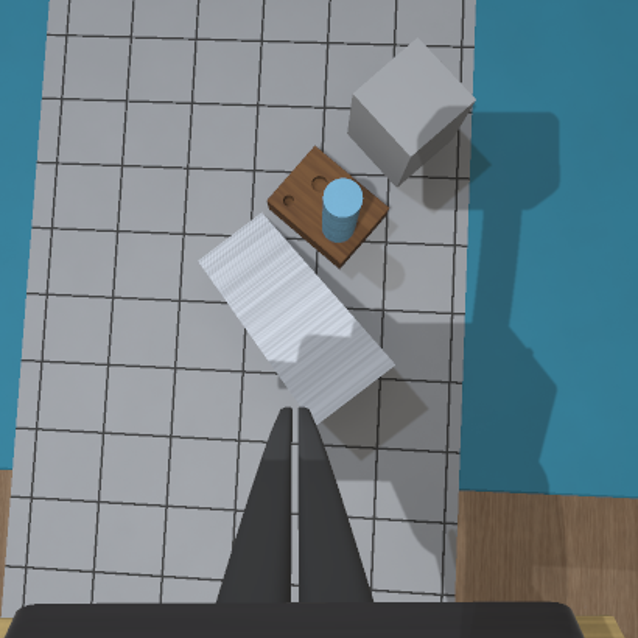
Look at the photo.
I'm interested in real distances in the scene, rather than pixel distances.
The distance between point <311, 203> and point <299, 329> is 9.8 cm.
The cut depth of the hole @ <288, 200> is 0.7 cm.
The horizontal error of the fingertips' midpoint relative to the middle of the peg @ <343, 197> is 12.0 cm.
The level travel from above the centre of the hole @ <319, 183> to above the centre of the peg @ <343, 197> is 3.4 cm.
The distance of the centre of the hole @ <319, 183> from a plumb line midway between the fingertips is 15.0 cm.
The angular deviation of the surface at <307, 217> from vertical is 90°.
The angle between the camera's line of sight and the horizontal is 84°.
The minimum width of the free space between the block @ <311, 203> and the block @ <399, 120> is 2.2 cm.
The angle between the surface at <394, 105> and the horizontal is 0°.
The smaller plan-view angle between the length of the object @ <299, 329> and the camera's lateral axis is 53°.
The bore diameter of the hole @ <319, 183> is 1.2 cm.
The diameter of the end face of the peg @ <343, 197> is 2.4 cm.
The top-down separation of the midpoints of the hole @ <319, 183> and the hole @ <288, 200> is 2.6 cm.
